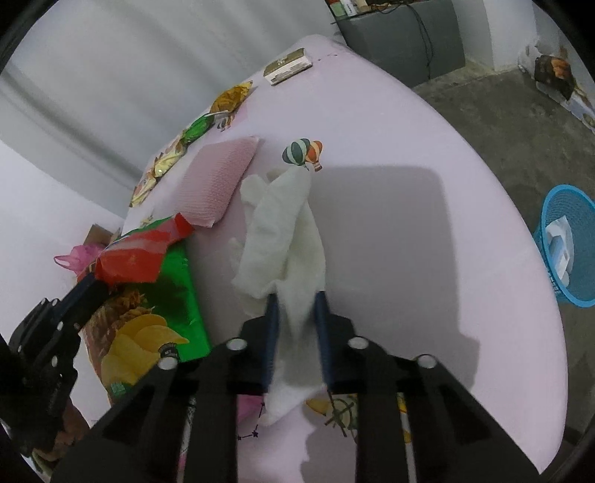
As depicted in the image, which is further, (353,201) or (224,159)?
(224,159)

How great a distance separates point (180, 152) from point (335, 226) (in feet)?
1.159

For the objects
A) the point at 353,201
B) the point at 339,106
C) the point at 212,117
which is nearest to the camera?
the point at 353,201

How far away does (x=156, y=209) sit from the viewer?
33.9 centimetres

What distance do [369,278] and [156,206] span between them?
1.203 feet

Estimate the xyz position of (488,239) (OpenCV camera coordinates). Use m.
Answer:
(0.107, -0.004, 0.093)

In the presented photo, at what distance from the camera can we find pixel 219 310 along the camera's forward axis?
0.569ft

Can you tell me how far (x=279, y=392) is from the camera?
0.357 feet

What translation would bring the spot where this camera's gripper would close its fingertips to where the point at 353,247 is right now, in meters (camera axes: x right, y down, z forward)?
(0.034, -0.035, 0.006)

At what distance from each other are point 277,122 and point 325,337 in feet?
0.789

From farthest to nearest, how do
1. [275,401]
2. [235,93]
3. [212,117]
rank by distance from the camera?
[212,117] > [235,93] > [275,401]

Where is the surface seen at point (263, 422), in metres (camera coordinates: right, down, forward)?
(-0.021, 0.117, 0.117)

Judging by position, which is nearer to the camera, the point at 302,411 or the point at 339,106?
the point at 302,411

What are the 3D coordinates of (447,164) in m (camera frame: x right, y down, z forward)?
(0.101, -0.054, 0.121)

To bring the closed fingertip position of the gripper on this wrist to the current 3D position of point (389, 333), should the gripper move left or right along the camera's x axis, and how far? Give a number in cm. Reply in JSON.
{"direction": "right", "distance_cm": 4.8}

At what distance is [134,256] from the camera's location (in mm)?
117

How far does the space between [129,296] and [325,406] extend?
0.565ft

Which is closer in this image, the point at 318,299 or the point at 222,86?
the point at 318,299

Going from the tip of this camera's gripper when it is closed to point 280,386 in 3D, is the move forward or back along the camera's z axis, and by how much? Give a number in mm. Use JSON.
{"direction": "back", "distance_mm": 20}

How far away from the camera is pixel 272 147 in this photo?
0.221 metres

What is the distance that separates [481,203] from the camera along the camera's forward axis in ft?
0.332

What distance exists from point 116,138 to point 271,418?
4.030 feet

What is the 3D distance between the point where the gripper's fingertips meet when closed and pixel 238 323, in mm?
56

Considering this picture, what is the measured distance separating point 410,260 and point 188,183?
227 millimetres

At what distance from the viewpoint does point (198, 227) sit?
235mm

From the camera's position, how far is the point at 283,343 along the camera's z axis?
0.370 ft

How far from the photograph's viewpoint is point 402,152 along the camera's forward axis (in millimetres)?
142
